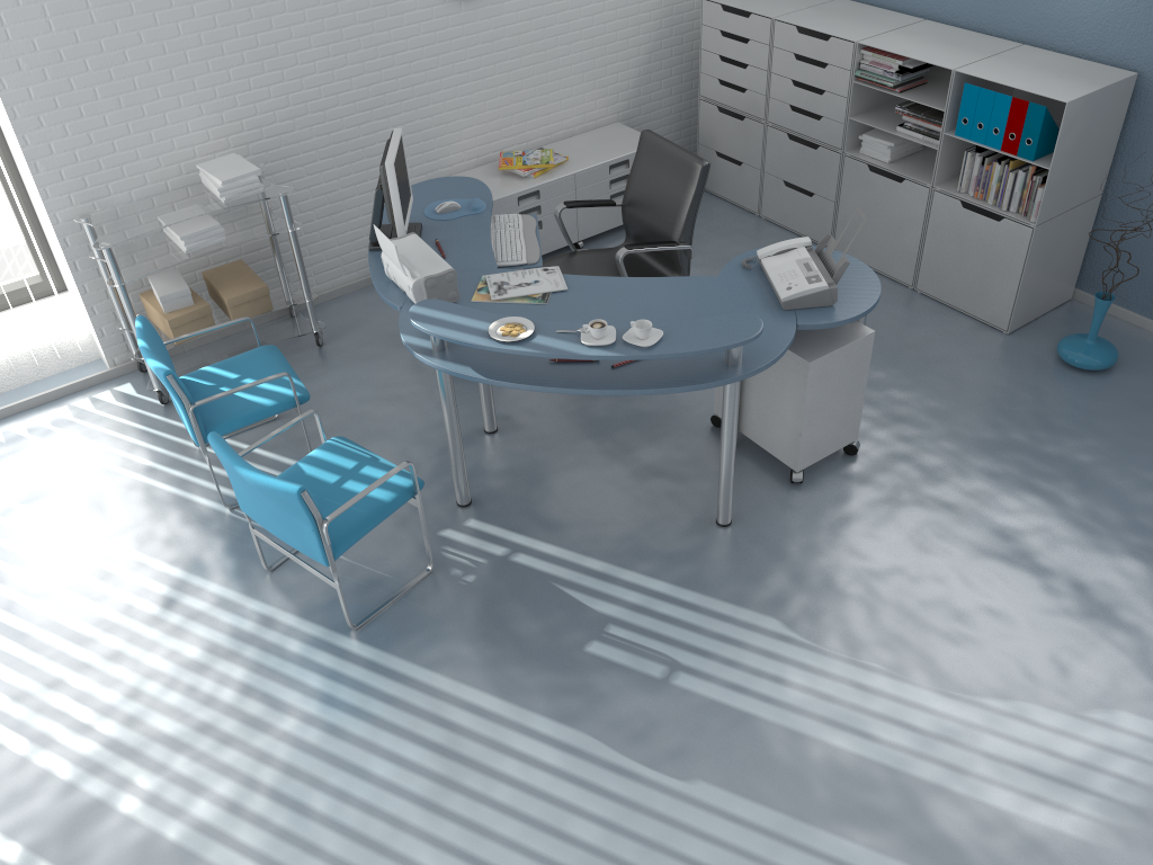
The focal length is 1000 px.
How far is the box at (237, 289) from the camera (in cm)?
484.8
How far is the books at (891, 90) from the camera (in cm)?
499.4
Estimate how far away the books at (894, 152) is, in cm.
522.1
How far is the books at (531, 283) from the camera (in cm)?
396.1
